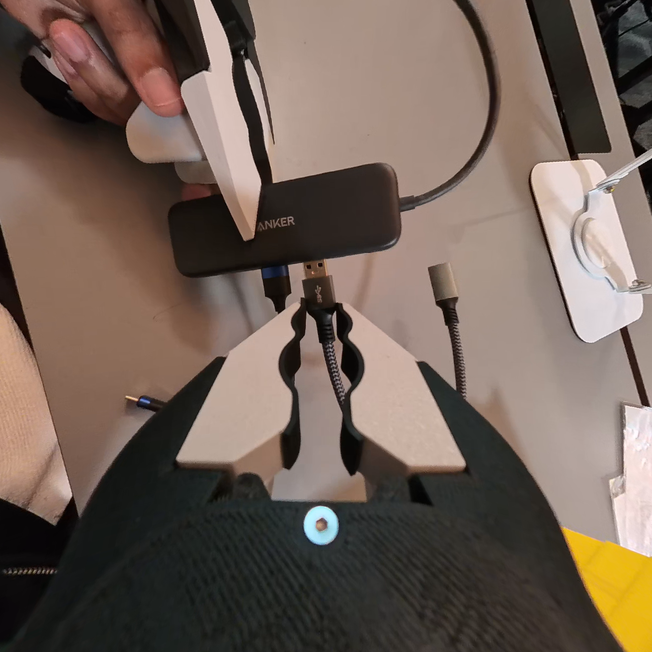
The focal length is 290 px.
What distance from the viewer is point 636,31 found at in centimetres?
222.0

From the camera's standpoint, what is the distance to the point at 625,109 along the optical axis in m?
1.454

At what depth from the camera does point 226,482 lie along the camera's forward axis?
0.202 ft

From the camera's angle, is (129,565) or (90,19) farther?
(90,19)

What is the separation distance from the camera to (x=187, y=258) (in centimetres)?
15.2

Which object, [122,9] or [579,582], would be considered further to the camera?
[122,9]

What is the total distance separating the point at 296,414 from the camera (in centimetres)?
7.6

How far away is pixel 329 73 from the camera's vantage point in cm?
25.4

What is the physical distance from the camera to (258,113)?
155 millimetres

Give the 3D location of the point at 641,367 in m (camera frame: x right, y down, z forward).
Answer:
(0.425, 0.057, 0.390)

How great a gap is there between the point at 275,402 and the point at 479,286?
0.283 m

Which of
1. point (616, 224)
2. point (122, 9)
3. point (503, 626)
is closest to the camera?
point (503, 626)

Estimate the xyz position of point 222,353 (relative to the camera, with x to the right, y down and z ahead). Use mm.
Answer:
(-71, 19, 194)

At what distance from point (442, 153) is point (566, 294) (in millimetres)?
221

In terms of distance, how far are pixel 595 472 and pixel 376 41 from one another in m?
0.514

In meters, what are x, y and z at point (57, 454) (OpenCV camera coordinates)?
(-0.185, 0.088, 0.193)

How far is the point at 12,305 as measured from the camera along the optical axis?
20.5cm

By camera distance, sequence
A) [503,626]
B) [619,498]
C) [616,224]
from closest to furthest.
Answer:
1. [503,626]
2. [619,498]
3. [616,224]

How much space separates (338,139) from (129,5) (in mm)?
166

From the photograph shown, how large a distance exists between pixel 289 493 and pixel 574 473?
12.62 inches

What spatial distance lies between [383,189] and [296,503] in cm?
13.0

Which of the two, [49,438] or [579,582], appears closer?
[579,582]

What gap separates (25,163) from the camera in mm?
165
